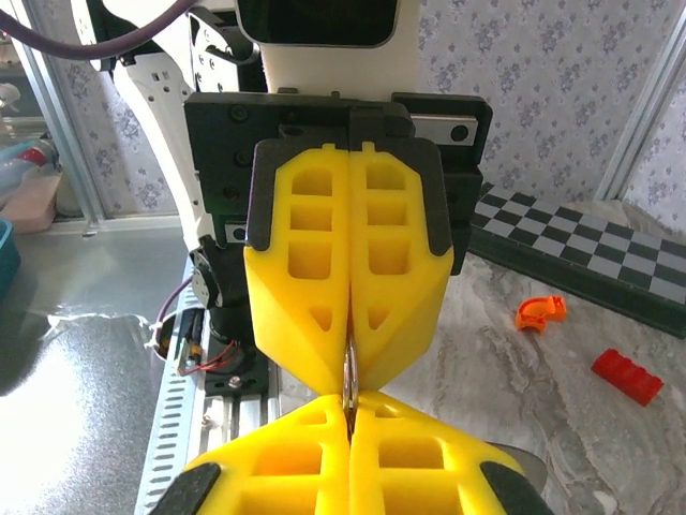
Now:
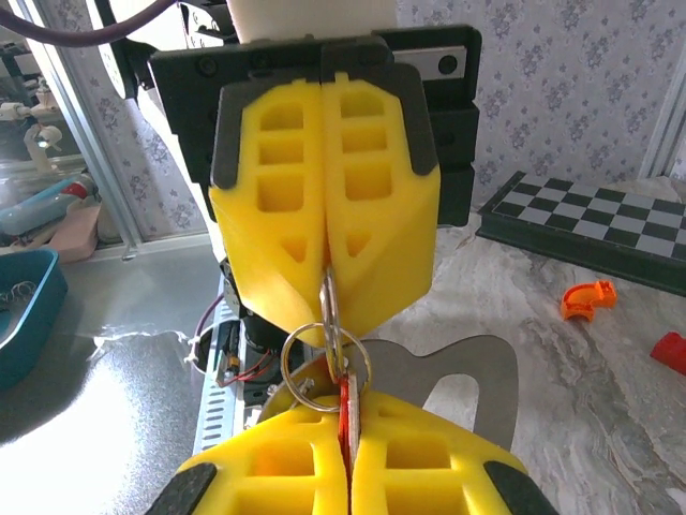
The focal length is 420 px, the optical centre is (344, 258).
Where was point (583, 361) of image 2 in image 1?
[532, 370]
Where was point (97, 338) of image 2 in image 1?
[51, 317]
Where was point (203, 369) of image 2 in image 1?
[163, 356]
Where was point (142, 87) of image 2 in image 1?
[120, 62]
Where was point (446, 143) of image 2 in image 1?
moved
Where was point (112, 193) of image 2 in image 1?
[75, 165]
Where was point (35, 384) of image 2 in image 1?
out of view
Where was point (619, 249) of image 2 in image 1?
[572, 267]
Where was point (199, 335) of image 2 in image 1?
[162, 321]
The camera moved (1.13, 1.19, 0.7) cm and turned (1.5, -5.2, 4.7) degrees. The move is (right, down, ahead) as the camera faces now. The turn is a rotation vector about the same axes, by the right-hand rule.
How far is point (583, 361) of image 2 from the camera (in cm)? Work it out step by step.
Match in image 1: (532, 370)
Lens distortion: small
Without the rotation = (532, 370) rotated by (-1.5, 5.2, -4.7) degrees = (591, 369)
Disparity in x = 591 - 583 = 8 px, too small to triangulate
Depth ≈ 46.5 cm
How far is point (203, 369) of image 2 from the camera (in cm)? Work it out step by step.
Match in image 1: (163, 356)
Lens distortion: small
Without the rotation = (163, 356) rotated by (-1.5, 5.2, -4.7) degrees = (214, 377)
Disparity in x = 214 - 203 = 11 px
Pixels from centre = 214 - 344 = -130 px
Depth = (focal length · move right - pixels from centre · move ahead) / disparity = (420 · 1.13 - (-130) · 0.7) / 11 = (474.6 - (-91)) / 11 = 565.6 / 11 = 51.4 cm
